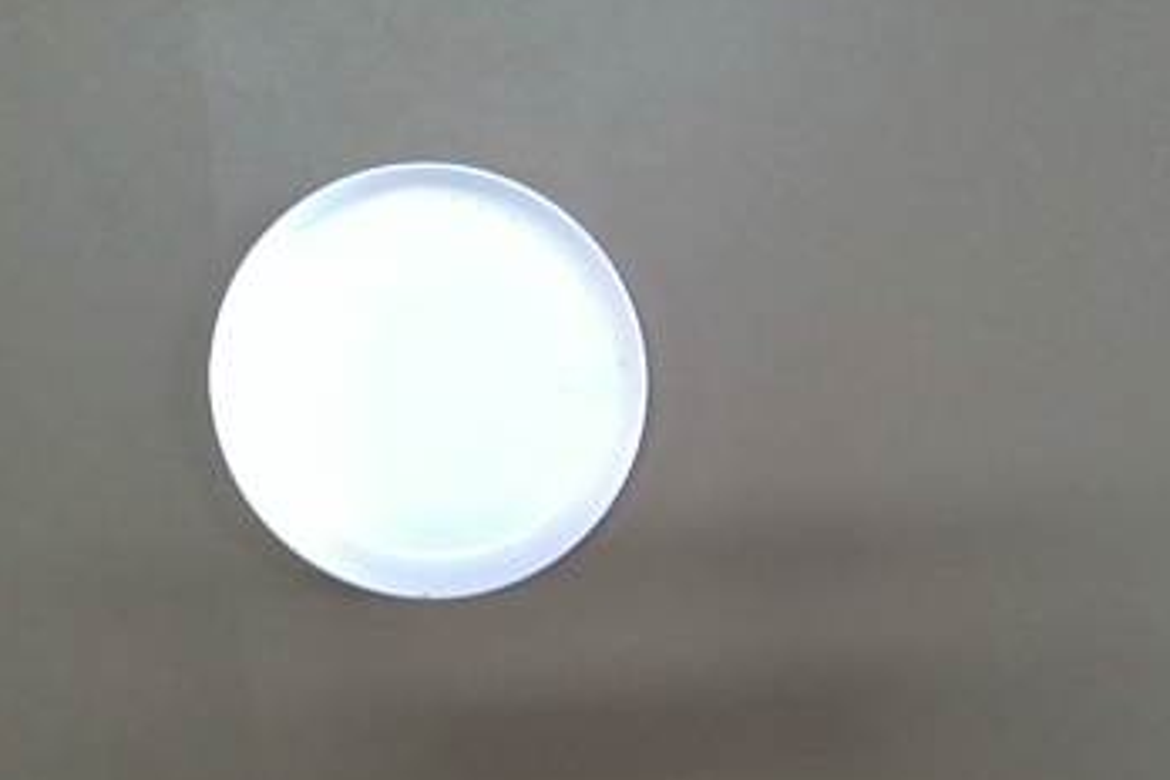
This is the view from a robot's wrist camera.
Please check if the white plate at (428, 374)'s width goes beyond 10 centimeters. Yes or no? yes
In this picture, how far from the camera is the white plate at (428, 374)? 569 millimeters
